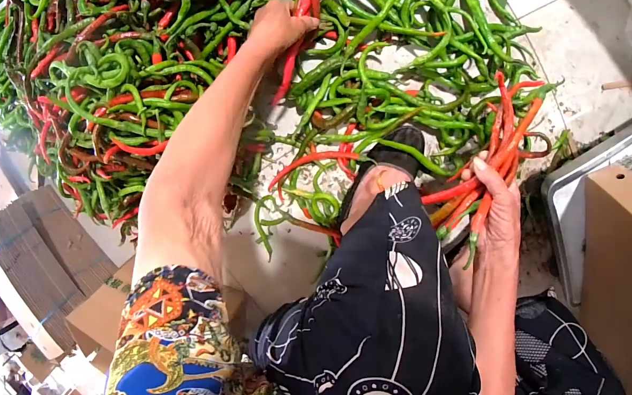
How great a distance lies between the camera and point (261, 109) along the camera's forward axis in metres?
0.580

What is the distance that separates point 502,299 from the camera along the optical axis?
1.076ft

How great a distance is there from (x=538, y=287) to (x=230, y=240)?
0.702 metres

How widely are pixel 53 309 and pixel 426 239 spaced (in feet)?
3.236

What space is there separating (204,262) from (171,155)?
112 mm

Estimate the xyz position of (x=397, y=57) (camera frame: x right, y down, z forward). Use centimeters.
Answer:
(13.3, -22.5, 48.2)

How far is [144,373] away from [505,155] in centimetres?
41.9

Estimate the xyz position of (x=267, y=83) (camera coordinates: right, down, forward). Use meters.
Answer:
(-0.087, -0.207, 0.565)

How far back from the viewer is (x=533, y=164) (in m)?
0.488

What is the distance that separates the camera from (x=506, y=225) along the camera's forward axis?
0.329 metres

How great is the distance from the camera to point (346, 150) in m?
0.565

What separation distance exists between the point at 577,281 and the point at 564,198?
0.593ft

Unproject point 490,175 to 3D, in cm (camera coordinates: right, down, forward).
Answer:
(20.4, -2.5, 34.3)

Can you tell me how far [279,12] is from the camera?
1.232 ft

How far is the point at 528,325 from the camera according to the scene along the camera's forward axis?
1.139ft

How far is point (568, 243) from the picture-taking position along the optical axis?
425mm

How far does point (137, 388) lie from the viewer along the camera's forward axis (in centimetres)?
15.1

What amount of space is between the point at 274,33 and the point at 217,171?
18.4cm
